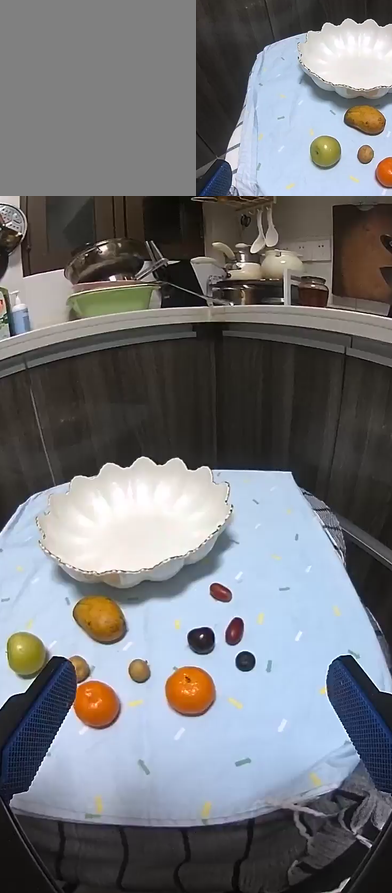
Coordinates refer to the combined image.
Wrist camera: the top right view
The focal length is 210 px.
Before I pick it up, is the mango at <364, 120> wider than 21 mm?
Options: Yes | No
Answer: Yes
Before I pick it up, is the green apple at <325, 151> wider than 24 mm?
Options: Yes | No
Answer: Yes
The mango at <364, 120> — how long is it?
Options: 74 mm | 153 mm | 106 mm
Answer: 74 mm
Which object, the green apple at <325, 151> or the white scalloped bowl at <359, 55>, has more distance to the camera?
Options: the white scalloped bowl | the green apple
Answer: the white scalloped bowl
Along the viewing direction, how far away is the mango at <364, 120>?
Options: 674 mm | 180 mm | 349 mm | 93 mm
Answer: 349 mm
